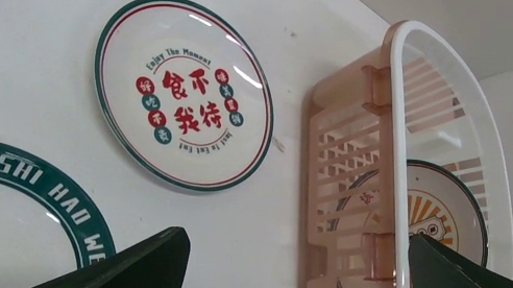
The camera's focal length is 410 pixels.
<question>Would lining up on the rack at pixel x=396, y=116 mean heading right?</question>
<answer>yes</answer>
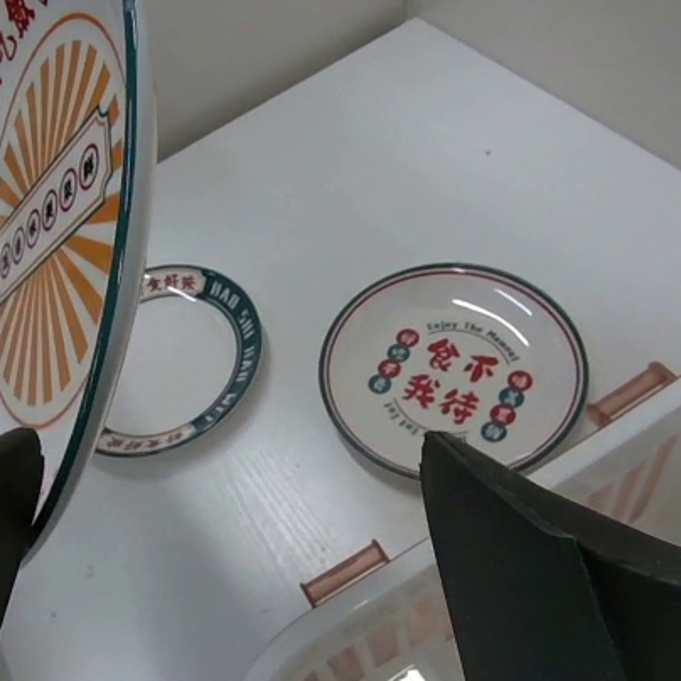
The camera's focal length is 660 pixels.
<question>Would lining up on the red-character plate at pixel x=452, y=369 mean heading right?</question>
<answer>yes</answer>
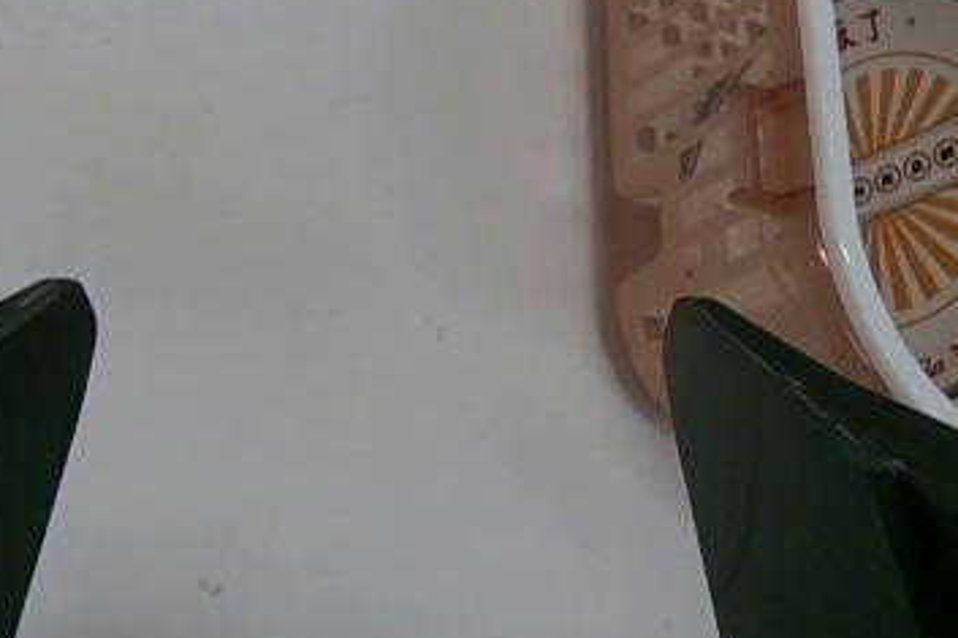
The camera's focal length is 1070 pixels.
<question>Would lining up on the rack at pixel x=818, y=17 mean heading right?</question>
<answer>yes</answer>
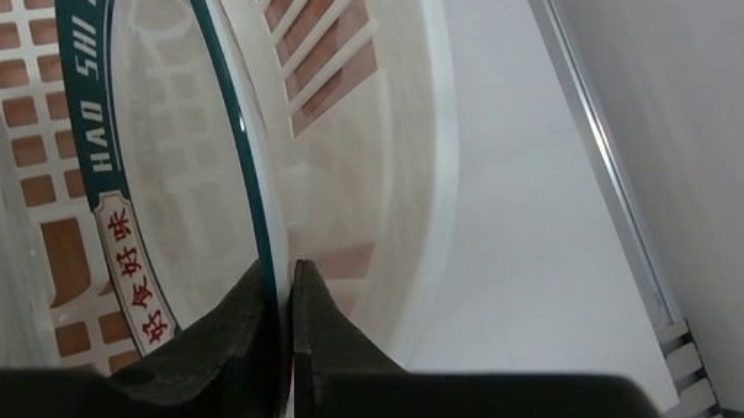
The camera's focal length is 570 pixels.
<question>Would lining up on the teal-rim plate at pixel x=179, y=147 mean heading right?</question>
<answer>no</answer>
